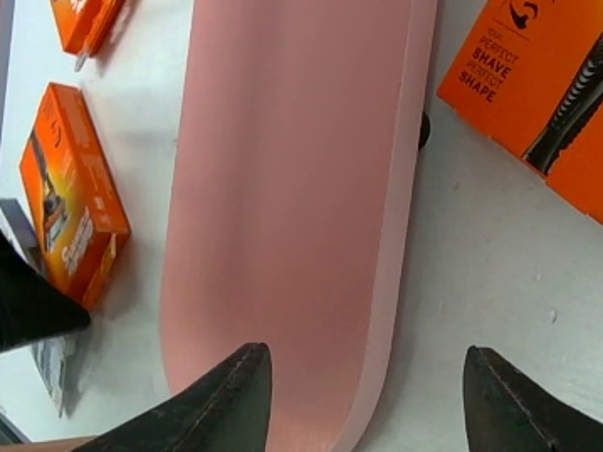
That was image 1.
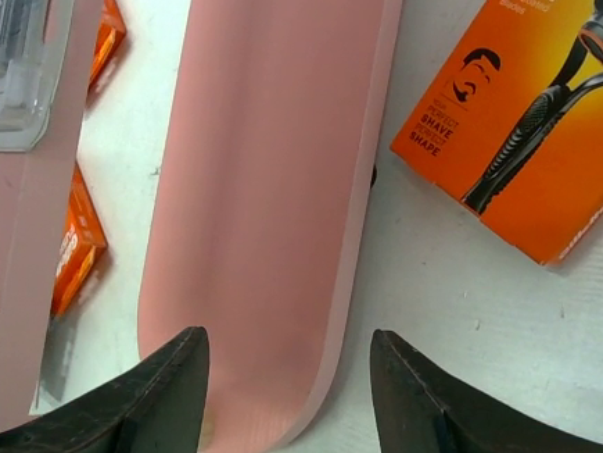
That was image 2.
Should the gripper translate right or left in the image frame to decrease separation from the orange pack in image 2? right
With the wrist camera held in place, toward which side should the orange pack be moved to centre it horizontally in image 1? right
